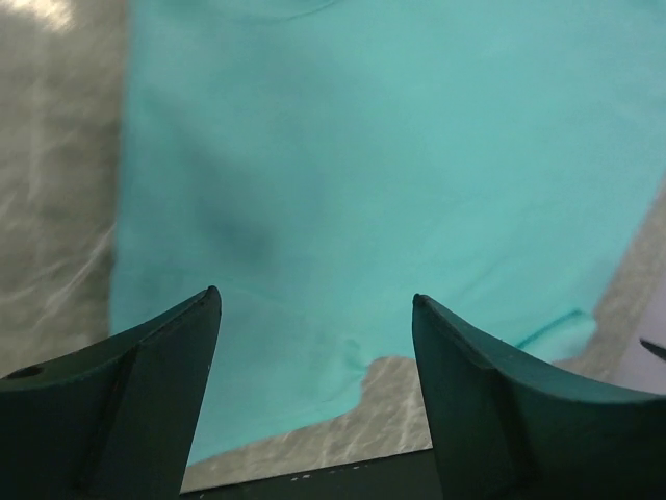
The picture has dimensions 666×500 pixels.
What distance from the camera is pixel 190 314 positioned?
120 millimetres

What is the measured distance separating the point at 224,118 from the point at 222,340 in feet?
0.41

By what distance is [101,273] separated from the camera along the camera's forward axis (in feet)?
0.62

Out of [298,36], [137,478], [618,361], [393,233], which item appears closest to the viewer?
[137,478]

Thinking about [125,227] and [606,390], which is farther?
[125,227]

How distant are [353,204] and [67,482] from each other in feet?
0.69

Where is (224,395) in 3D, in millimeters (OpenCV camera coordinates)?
(-66, 88, 251)

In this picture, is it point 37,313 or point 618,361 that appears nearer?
point 37,313

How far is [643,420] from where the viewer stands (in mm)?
43

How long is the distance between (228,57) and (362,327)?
196mm

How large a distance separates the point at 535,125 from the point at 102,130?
32.1 cm

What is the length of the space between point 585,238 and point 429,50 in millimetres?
321

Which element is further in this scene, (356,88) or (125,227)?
(356,88)

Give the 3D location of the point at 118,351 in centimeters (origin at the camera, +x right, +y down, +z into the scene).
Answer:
(-4.7, 2.2, 8.9)

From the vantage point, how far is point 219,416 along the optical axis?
0.833ft

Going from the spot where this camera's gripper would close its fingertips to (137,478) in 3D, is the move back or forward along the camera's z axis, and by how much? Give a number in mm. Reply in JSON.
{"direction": "back", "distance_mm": 61}

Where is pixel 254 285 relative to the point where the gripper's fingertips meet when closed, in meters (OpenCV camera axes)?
(-0.039, 0.002, 0.089)

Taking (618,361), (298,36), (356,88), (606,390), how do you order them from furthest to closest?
1. (618,361)
2. (356,88)
3. (298,36)
4. (606,390)

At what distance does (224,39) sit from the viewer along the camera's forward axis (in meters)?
0.19

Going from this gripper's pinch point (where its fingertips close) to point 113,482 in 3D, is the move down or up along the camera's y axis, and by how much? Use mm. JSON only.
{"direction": "down", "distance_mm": 28}

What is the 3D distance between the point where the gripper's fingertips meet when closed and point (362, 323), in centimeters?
15.6

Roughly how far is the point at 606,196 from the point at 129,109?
18.94 inches

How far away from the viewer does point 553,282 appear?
445 millimetres

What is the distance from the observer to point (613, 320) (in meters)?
0.59

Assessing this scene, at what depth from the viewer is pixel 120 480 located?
0.08 meters

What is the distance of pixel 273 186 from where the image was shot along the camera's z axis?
0.738 ft

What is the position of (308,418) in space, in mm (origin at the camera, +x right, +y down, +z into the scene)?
(-17, 122, 299)
